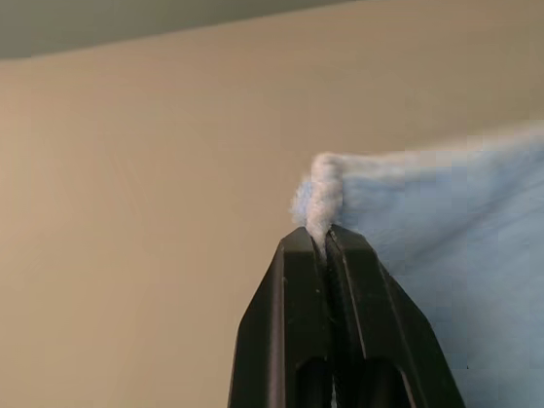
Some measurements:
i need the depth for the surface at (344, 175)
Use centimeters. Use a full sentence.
The surface at (344, 175) appears at a camera distance of 9.5 cm.
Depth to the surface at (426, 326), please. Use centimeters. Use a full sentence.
In this image, the depth of the surface at (426, 326) is roughly 6.5 cm.
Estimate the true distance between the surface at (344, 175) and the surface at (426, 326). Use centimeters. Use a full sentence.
Taking depth into account, the surface at (344, 175) and the surface at (426, 326) are 4.2 cm apart.
